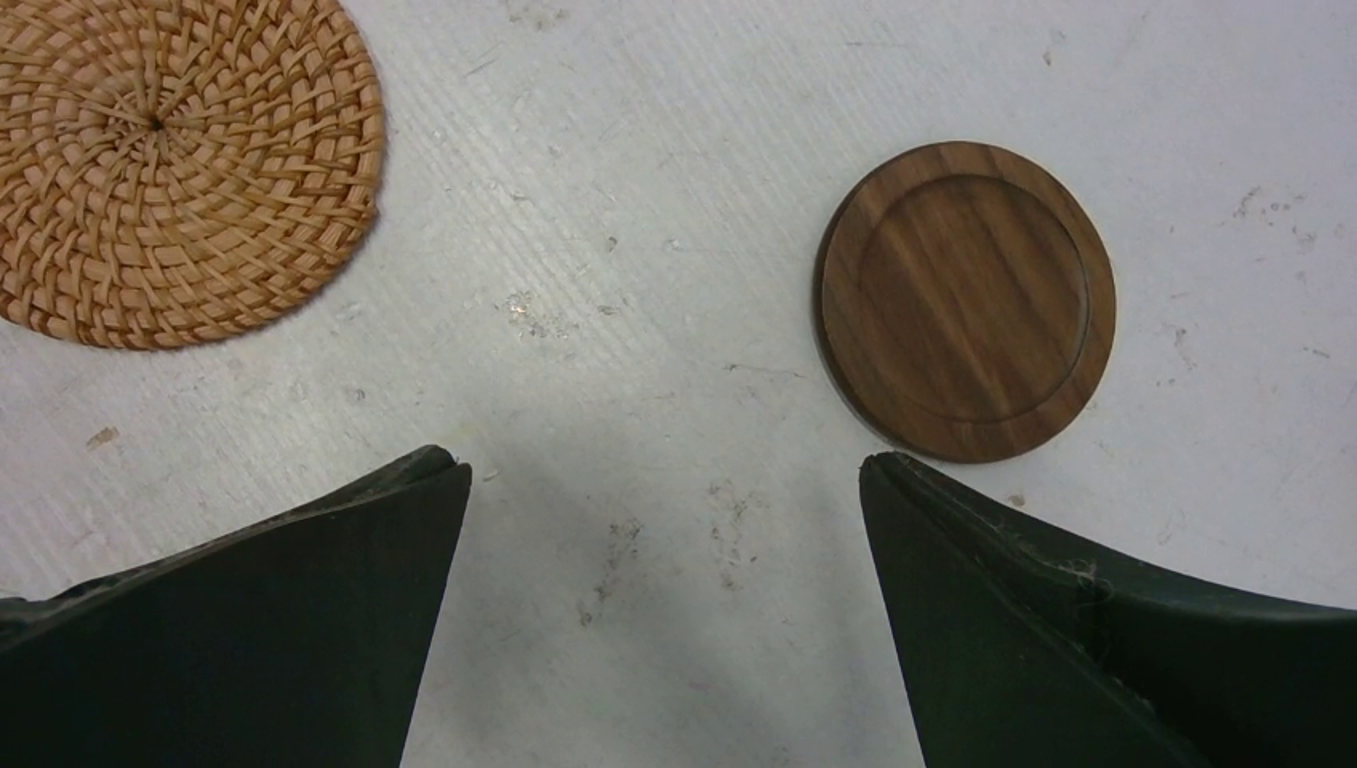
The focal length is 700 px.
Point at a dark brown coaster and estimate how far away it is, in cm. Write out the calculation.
Location: (968, 296)
Edge pixels: (966, 143), (966, 461)
Apparent size = 461 - 143 = 318 px
Real size ≈ 8.9 cm
Distance = focal length · real size / apparent size = 700 · 8.9 / 318 = 19.6 cm
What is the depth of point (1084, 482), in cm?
20.0
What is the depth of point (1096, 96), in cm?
20.8
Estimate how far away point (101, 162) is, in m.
0.160
